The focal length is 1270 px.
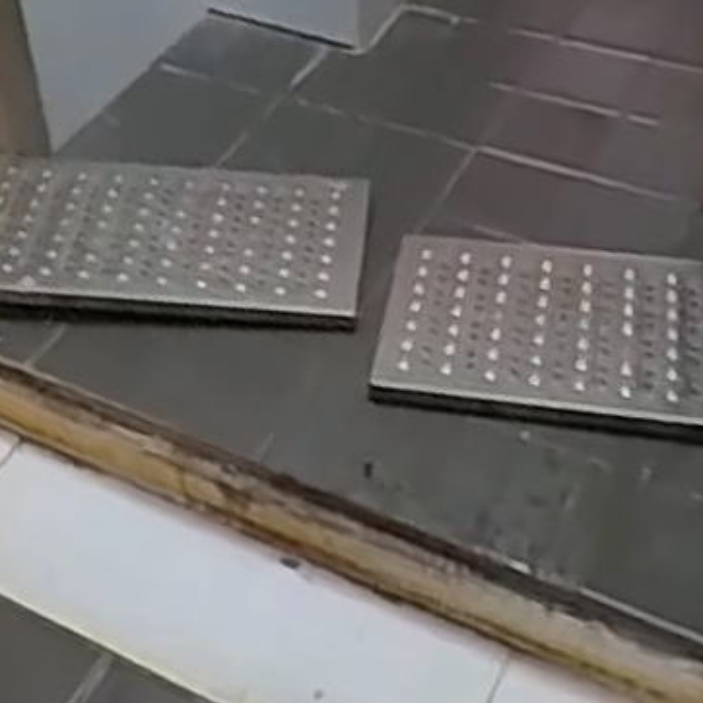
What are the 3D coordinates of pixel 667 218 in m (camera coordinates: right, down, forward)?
(0.367, -0.157, 1.504)

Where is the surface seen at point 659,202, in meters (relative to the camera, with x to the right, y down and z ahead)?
(0.358, -0.176, 1.504)

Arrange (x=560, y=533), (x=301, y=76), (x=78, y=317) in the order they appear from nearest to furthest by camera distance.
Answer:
1. (x=560, y=533)
2. (x=78, y=317)
3. (x=301, y=76)

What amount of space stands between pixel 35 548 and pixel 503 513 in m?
0.515

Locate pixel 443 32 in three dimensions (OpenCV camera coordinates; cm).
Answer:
(13.2, -45.9, 180.5)

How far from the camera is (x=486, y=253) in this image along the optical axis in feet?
4.686

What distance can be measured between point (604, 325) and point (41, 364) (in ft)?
1.981

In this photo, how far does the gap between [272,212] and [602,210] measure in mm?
401

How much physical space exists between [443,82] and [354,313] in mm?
479

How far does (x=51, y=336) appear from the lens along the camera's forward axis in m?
1.401

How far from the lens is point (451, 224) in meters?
1.519

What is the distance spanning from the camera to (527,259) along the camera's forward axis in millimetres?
1411

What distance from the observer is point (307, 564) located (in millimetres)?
1300

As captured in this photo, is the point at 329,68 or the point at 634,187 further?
the point at 329,68

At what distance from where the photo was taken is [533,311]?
1.356 meters

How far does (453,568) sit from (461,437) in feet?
0.437

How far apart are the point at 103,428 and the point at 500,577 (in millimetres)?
448

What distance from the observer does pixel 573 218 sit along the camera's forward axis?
1564 millimetres

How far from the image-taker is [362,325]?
1384 mm

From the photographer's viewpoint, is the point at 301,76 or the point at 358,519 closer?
the point at 358,519

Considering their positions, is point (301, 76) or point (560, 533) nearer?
point (560, 533)

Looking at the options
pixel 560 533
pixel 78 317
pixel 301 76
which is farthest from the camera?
pixel 301 76

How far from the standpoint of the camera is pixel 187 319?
1.404 metres
